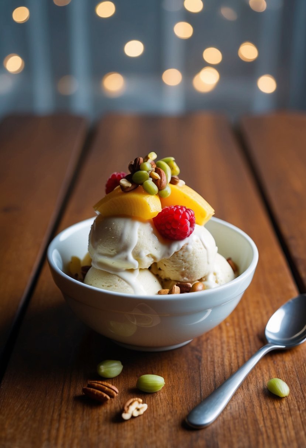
Input: Determine the physical width of the white ceramic bowl seen at (155, 309).
A. 10.9 centimeters B. 6.7 centimeters
Output: A.
Input: The raspberry seen at (175, 222) is how far from the camera?
A. 43.4 centimeters B. 93.5 centimeters C. 201.3 centimeters
Output: A.
Input: what length is the bowl rim seen at (151, 297)
A. 6.7 centimeters B. 24.4 centimeters C. 3.5 centimeters D. 12.8 centimeters
Output: D.
Input: narrower than 1.1 centimeters, the raspberry seen at (175, 222)?
A. Yes B. No
Output: B.
Input: Check whether the width of the pistachio seen at (150, 383) is under 2.2 centimeters.
A. Yes B. No
Output: A.
Input: Could you tell me how long the pistachio seen at (150, 383) is in the real world?
Output: 1.7 centimeters
